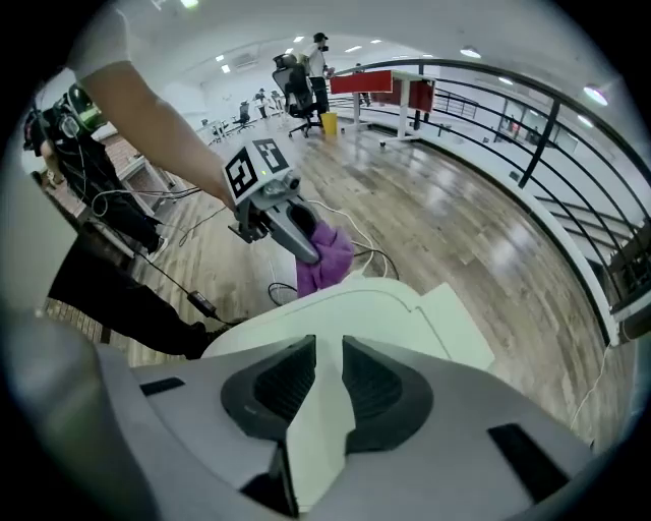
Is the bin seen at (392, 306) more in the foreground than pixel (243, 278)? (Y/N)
Y.

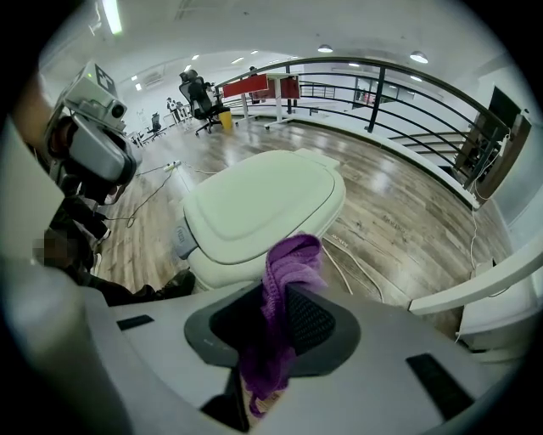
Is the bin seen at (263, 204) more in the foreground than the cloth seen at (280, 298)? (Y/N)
N.

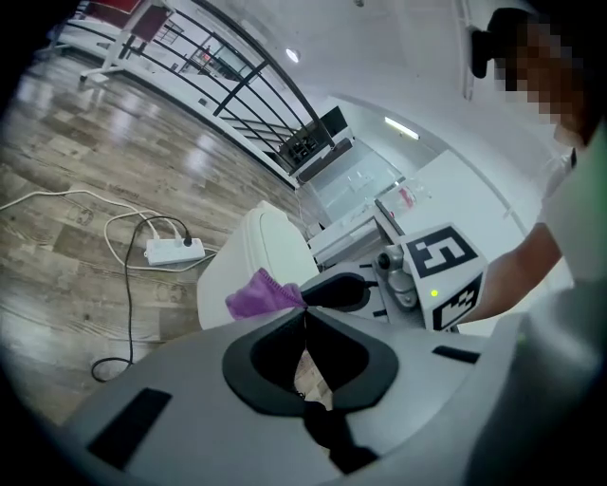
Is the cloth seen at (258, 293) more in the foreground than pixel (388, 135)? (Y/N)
Y.

